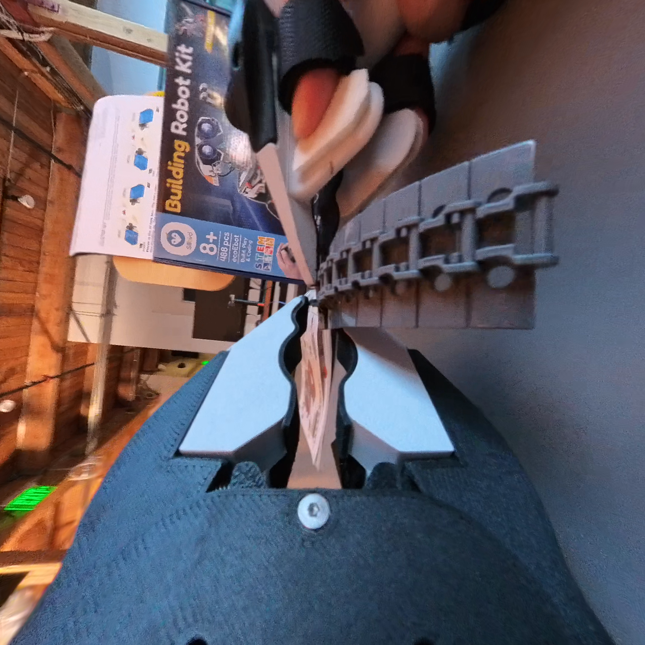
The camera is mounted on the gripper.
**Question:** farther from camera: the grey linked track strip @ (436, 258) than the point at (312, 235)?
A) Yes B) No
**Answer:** B

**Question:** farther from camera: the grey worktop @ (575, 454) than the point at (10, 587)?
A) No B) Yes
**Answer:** A

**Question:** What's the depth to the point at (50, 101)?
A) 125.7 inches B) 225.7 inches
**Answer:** A

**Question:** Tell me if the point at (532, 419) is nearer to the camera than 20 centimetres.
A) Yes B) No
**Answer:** A

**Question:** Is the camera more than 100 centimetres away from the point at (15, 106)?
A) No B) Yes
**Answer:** B

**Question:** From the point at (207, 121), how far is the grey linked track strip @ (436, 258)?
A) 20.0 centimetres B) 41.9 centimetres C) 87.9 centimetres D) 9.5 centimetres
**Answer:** B

